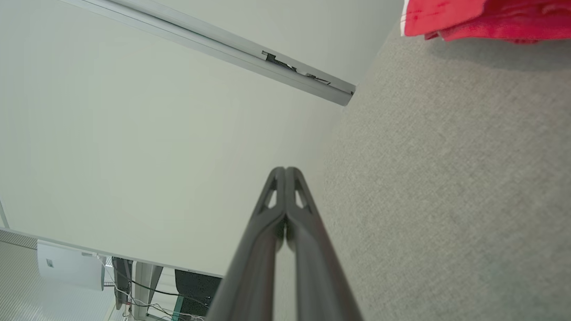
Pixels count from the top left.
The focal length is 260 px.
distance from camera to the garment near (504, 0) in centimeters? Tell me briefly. I'd say 11.4 centimetres.
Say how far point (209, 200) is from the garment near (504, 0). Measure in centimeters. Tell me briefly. They're about 90.6 centimetres apart.
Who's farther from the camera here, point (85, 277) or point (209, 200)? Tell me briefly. Point (85, 277) is the more distant one.
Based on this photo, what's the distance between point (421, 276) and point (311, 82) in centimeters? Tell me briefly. 57.4 centimetres
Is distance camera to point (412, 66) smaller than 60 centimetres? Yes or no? yes
